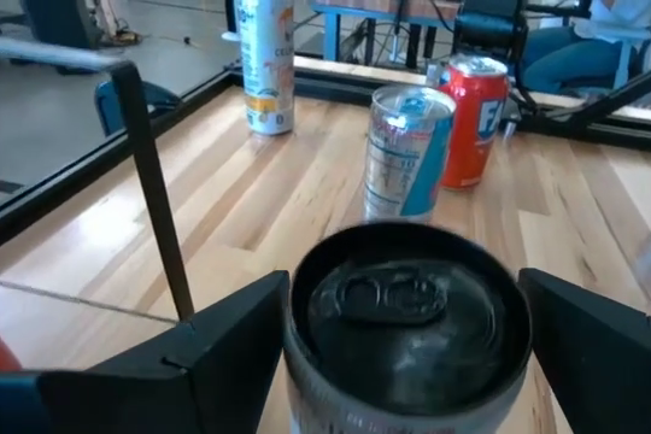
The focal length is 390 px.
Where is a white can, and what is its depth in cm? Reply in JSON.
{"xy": [274, 41], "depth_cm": 40.6}
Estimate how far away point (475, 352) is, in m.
0.086
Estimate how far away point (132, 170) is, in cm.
39.2
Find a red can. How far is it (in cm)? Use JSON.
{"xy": [478, 86], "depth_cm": 34.4}
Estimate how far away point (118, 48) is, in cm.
318.5
